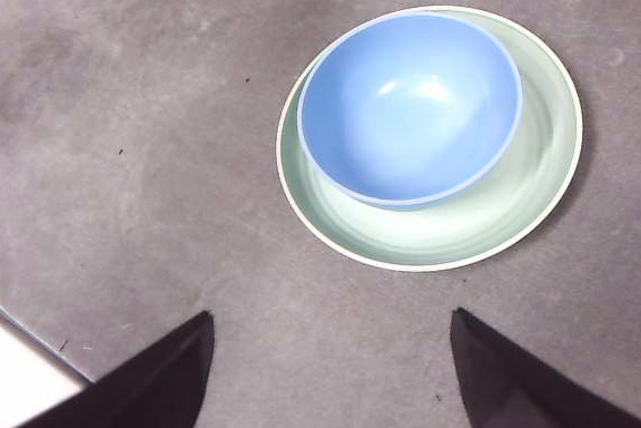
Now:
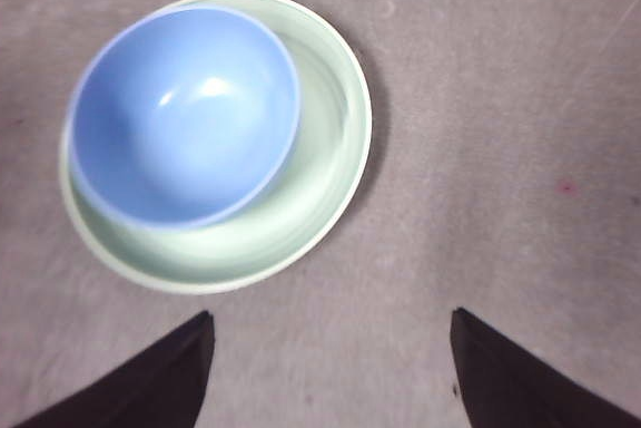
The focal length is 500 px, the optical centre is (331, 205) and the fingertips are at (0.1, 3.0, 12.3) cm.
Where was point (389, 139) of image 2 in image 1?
[585, 181]
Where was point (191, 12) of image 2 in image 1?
[428, 18]
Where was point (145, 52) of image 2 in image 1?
[378, 45]
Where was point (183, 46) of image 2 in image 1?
[412, 47]
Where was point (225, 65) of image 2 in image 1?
[448, 71]
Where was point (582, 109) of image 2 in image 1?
out of view
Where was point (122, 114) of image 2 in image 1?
[344, 94]
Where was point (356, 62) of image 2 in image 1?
[576, 98]
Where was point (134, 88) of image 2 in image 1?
[359, 75]
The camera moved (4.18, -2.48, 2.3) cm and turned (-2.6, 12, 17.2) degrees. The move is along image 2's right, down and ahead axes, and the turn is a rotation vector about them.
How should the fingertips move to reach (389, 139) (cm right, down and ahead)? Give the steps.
Match in image 1: (585, 181)
Lens distortion: small
Without the rotation = (585, 181) rotated by (2.6, -12, -17.2) degrees = (447, 107)
Parallax in x = 447 − 389 = 58 px
Pixels from centre = 447 − 331 = 116 px
Depth = (focal length × move right − pixels from centre × move ahead) ÷ parallax = (500 × 4.18 − 116 × 2.3) ÷ 58 = (2090 − 266.8) ÷ 58 = 1823.2 ÷ 58 = 31.4 cm
Right of the camera = (x − centre x) × depth ÷ focal length = (389 − 331) × 31.4 ÷ 500 = 3.6 cm
Down from the camera = (y − centre y) × depth ÷ focal length = (139 − 205) × 31.4 ÷ 500 = -4.1 cm
From the fingertips = (right, down, depth) − fingertips = (3.6, -4.1, 31.4) − (0.1, 3.0, 12.3) = (3.5, -7.1, 19.1) cm
Would closing now pinch that exact spot? no
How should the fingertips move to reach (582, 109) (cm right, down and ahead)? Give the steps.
Match in image 1: out of view, so can't triangulate
Depth ≈ 31.1 cm
Right of the camera = (x − centre x) × depth ÷ focal length = (582 − 331) × 31.1 ÷ 500 = 15.6 cm
Down from the camera = (y − centre y) × depth ÷ focal length = (109 − 205) × 31.1 ÷ 500 = -6.0 cm
From the fingertips = (right, down, depth) − fingertips = (15.6, -6.0, 31.1) − (0.1, 3.0, 12.3) = (15.5, -9.0, 18.8) cm
Would closing now pinch that exact spot? no
